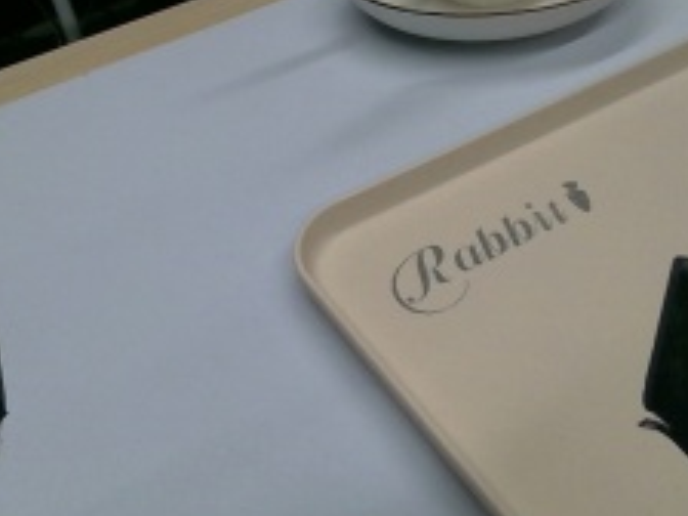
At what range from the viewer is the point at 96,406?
0.235 meters

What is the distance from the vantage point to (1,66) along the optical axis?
182.2cm

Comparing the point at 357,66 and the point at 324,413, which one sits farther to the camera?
the point at 357,66

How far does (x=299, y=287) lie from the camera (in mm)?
273

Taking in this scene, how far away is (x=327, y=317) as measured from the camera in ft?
0.854

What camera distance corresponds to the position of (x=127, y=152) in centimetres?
35.2

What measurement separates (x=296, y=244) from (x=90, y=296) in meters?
0.091

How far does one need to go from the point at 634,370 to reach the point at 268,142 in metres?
0.204

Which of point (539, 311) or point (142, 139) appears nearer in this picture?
point (539, 311)

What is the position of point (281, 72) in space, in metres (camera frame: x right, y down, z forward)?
(-0.039, -0.111, 0.401)

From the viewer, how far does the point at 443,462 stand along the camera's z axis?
214mm

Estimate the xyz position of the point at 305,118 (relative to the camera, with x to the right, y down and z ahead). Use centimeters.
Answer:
(-2.2, -7.6, 36.4)

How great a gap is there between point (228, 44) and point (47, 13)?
5.645 ft

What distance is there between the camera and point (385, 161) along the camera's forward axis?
1.083 ft

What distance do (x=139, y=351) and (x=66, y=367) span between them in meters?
0.029

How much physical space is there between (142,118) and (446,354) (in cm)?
23.4

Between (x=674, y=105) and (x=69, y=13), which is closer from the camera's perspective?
(x=674, y=105)

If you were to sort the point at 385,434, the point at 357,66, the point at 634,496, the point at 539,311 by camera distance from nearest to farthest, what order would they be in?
the point at 634,496 → the point at 385,434 → the point at 539,311 → the point at 357,66

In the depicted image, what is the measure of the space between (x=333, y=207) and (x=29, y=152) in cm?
19.1

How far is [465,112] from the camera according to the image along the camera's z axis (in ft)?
1.164

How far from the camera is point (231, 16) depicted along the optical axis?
0.509 metres

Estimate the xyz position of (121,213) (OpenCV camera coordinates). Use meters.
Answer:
(-0.108, -0.022, 0.315)

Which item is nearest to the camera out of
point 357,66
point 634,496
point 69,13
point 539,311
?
point 634,496
